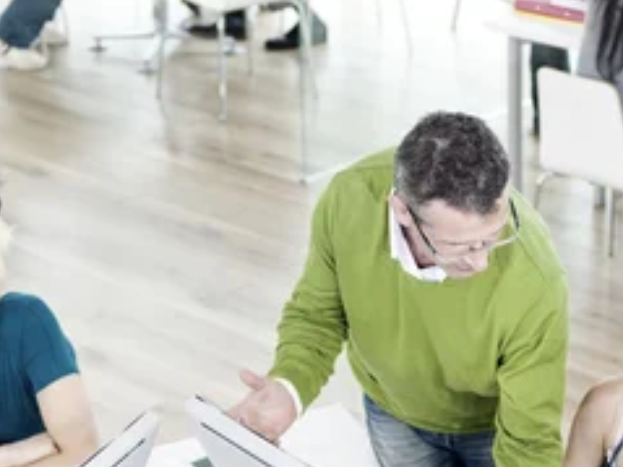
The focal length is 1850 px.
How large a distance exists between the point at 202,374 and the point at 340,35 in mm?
1951

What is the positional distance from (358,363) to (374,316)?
0.81 feet

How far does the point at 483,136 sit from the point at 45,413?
1.02 metres

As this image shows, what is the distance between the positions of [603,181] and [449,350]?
226 cm

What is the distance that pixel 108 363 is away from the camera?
526cm

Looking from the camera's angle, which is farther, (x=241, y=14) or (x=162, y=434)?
(x=241, y=14)

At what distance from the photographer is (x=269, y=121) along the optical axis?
23.2 ft

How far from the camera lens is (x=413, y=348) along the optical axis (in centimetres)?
322

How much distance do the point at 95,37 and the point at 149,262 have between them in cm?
210

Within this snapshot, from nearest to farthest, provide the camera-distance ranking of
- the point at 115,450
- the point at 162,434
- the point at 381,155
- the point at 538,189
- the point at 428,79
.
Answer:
the point at 115,450 → the point at 381,155 → the point at 162,434 → the point at 538,189 → the point at 428,79

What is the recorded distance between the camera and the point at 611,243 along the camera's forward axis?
589 centimetres

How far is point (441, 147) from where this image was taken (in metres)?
2.74

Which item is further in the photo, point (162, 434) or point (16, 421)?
point (162, 434)

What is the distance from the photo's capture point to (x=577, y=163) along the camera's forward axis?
534cm

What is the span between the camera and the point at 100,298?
5699mm

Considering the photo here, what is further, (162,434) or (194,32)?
(194,32)

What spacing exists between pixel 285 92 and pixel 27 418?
408cm

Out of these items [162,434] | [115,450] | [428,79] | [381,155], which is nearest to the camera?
[115,450]

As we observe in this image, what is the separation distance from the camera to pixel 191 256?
5.99 m

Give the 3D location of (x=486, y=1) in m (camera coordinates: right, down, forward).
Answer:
(0.68, -0.90, 7.20)

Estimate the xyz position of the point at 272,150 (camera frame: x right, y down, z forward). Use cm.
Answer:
(-14, -31, 683)

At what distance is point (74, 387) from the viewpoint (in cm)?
333

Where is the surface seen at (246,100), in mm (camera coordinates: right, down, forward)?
(-255, -522, 7293)
